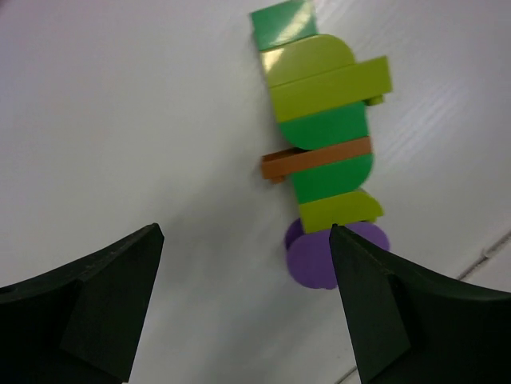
How far are the tips of the gripper jaws from the green brick @ (288, 22)? Answer in a sentence.
From the fingertips, the distance to the green brick @ (288, 22) comes to 10.9 cm.
